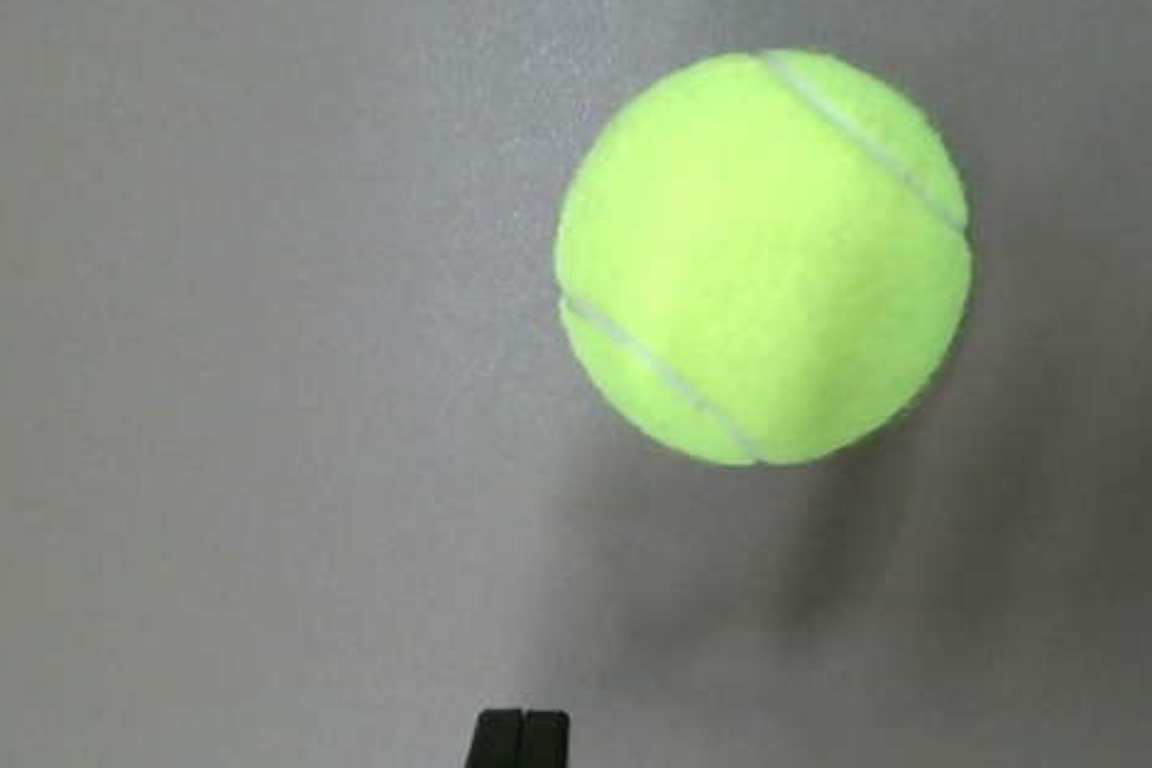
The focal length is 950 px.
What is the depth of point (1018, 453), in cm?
17.4
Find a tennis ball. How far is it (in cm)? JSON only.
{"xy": [764, 250], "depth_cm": 12.3}
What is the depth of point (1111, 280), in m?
0.166
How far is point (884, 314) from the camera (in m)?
0.128
